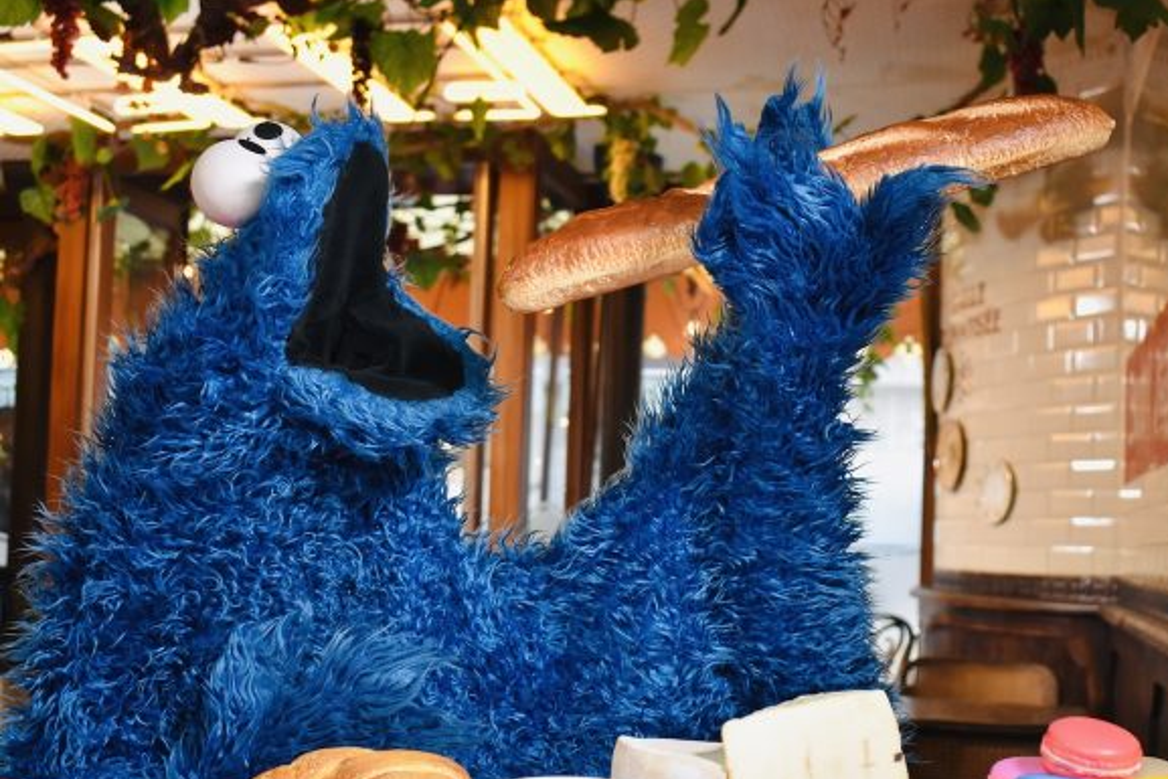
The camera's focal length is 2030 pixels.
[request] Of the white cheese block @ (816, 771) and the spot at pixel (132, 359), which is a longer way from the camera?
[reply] The spot at pixel (132, 359) is farther.
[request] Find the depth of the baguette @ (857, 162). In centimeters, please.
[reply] Roughly 159.1 centimeters from the viewpoint.
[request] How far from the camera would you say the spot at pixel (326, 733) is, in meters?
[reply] Somewhere near 1.562 meters.
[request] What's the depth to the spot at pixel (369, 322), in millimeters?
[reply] 1675 millimeters from the camera.
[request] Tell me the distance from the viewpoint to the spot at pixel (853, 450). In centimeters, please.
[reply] Its depth is about 161.5 centimeters.
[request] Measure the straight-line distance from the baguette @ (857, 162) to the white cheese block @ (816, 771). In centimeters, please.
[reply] Best guess: 49.5 centimeters.
